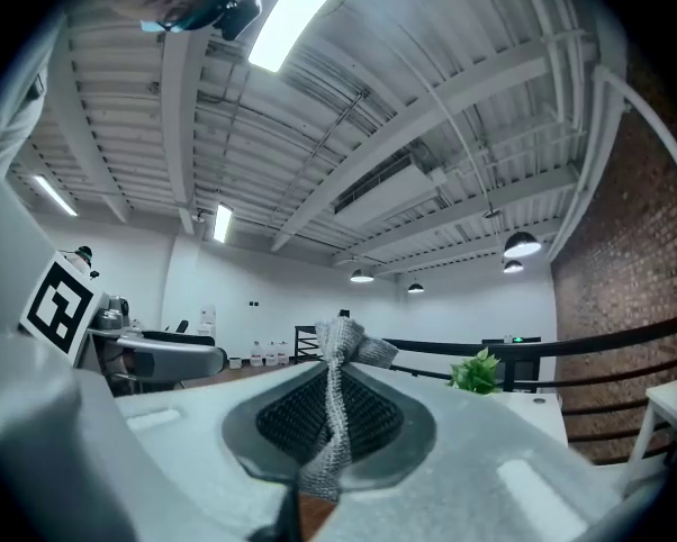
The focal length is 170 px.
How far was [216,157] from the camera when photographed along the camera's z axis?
1.732 meters

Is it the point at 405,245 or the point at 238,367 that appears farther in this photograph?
the point at 405,245

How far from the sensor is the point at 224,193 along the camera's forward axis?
2.452 meters

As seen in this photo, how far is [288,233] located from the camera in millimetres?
3313

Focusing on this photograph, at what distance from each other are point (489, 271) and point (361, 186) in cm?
528.9

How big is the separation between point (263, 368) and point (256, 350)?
17.16 inches

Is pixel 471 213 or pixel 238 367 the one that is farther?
pixel 238 367

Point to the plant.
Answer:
(476, 373)

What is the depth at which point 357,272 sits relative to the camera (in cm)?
382.7

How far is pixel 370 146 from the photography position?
1.563 metres

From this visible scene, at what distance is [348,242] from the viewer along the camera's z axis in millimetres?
4430

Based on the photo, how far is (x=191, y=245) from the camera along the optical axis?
302.6 cm

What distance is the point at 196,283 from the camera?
3.010 metres

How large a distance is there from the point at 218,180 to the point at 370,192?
7.521 feet

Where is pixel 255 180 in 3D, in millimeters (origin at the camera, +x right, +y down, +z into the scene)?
(-1238, -1377, 2252)

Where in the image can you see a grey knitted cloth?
(337, 399)

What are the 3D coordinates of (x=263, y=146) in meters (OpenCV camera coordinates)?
(-0.893, -1.512, 1.701)

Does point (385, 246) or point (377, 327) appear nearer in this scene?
point (385, 246)

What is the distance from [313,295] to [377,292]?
8.943 feet
